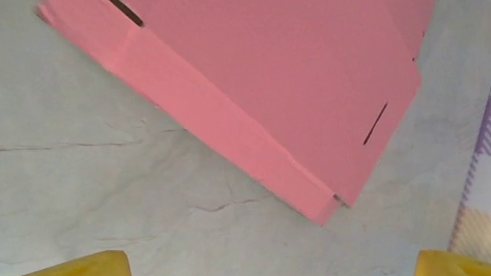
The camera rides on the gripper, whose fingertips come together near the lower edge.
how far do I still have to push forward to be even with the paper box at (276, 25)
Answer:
15.9 centimeters
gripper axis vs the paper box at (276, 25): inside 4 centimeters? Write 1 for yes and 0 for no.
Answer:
1
